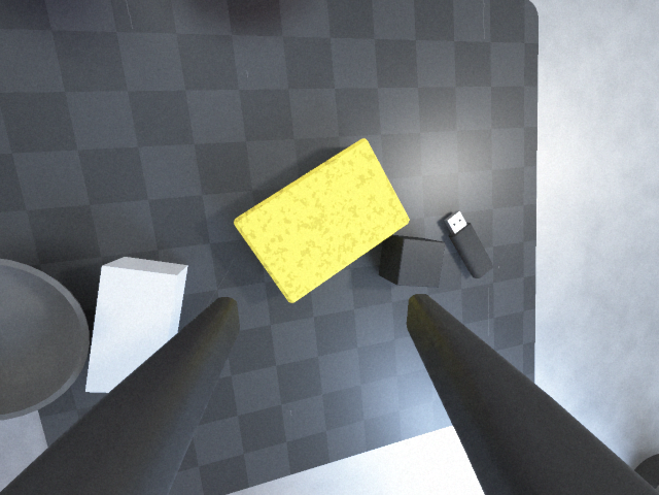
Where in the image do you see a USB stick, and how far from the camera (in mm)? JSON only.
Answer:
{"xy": [469, 245], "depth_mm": 223}

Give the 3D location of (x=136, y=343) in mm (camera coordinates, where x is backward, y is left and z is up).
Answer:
(-159, 100, -50)

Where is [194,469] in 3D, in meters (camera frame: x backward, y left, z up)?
(-0.204, 0.090, -0.148)

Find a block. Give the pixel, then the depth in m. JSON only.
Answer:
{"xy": [411, 261], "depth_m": 0.190}

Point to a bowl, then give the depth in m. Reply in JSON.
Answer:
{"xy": [37, 339], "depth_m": 0.168}

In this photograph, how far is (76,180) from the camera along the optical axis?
167mm

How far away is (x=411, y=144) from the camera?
0.212 meters

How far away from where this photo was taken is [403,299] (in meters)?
0.226

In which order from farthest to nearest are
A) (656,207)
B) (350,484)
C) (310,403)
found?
(656,207) > (350,484) > (310,403)

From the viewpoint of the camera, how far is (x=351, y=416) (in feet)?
0.749

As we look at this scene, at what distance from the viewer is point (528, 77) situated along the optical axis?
0.749 ft

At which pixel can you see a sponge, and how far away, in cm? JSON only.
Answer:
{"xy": [323, 221], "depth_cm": 17.7}

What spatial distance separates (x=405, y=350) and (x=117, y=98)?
0.244m

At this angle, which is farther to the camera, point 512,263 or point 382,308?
point 512,263

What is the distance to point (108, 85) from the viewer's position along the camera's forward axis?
0.165 metres

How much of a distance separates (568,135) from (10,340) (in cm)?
40.1

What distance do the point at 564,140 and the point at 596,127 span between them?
0.113 ft

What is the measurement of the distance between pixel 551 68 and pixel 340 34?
0.558 feet

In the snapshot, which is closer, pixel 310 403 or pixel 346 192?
pixel 346 192

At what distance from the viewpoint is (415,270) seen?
7.56 inches

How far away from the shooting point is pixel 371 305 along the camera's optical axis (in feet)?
0.723
